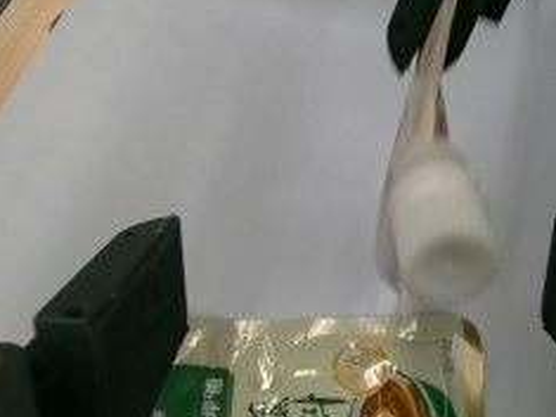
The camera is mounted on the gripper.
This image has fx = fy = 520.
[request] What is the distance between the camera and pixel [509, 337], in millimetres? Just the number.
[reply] 259
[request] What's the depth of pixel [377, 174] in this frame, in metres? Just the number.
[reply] 0.316
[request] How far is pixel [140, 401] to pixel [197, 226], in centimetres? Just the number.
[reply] 25.2
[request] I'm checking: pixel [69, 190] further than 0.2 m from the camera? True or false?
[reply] true
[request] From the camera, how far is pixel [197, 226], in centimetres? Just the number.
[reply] 32.8
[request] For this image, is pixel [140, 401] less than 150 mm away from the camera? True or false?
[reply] true
